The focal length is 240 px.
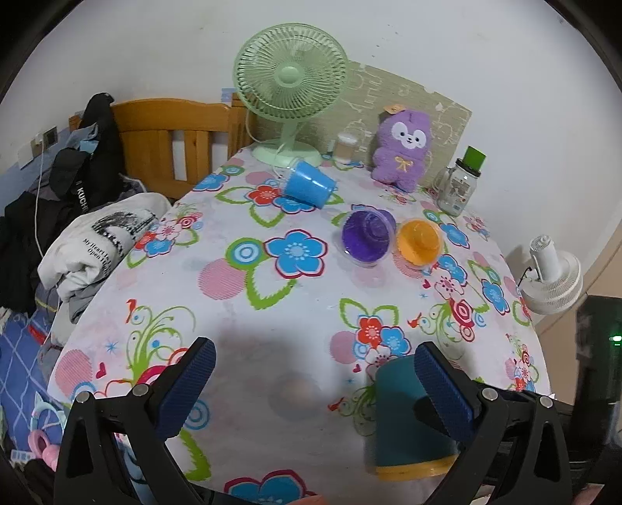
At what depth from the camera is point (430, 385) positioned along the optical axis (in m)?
0.088

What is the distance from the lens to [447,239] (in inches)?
17.52

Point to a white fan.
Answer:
(554, 278)

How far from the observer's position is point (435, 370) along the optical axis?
0.086 meters

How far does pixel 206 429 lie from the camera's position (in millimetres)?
153

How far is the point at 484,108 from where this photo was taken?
0.421 meters

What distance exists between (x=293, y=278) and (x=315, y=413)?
15.7 centimetres

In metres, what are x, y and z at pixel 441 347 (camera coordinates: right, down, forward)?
(0.160, 0.096, 0.258)

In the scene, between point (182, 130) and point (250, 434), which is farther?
point (182, 130)

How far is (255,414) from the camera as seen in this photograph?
0.174 metres

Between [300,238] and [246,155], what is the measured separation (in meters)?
0.326

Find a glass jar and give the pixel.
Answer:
(459,186)

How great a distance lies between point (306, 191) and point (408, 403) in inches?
13.13

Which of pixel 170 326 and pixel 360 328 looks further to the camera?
pixel 360 328

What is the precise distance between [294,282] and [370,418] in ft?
0.568

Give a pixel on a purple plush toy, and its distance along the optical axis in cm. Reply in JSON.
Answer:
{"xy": [402, 149], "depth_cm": 49.3}

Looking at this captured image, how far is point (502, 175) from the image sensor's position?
539 mm

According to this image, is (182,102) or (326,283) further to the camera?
(182,102)

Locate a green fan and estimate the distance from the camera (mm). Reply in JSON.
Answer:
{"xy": [289, 85], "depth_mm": 334}

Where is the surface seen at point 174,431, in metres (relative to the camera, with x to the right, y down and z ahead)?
(-0.050, 0.058, 0.061)

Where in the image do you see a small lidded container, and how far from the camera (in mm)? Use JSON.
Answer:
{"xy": [345, 147], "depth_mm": 562}

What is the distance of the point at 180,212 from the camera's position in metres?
0.328
